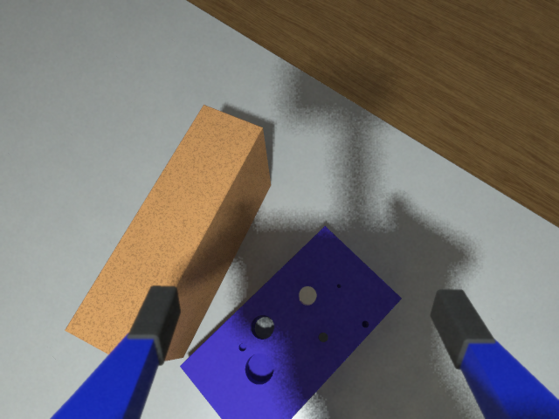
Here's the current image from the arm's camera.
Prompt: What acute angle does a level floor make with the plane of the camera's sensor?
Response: 19 deg

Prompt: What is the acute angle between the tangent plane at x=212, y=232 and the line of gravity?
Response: 0 deg

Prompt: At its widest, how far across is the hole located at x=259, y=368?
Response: 3 centimeters

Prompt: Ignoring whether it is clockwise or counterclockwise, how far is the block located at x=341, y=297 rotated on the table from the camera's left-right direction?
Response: 44 deg

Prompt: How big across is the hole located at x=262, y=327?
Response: 2 centimeters

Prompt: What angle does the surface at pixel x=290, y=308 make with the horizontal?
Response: 0 deg

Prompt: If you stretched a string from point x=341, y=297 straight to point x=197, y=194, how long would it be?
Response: 17 centimeters

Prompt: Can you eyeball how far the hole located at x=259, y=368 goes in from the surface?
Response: 2 centimeters

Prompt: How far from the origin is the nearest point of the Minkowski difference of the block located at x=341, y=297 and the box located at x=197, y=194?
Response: 1 centimeter

